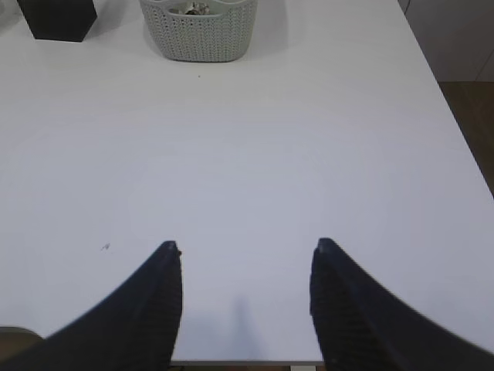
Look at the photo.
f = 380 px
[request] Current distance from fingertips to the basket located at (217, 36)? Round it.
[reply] approx 0.42 metres
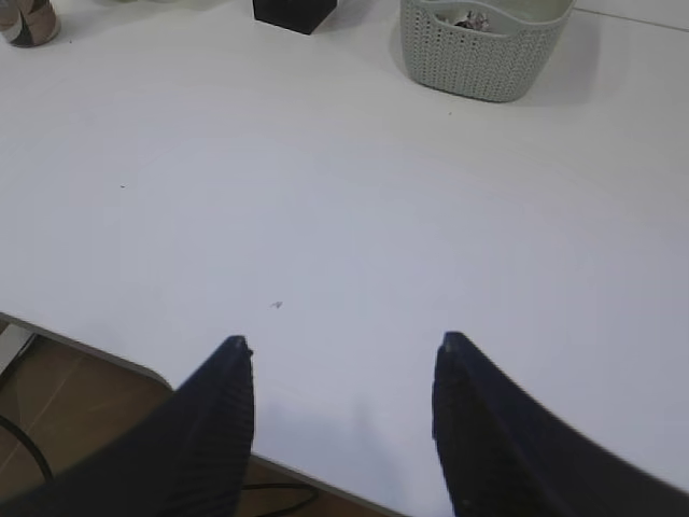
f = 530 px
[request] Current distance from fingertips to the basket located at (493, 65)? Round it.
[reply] approx 0.42 metres
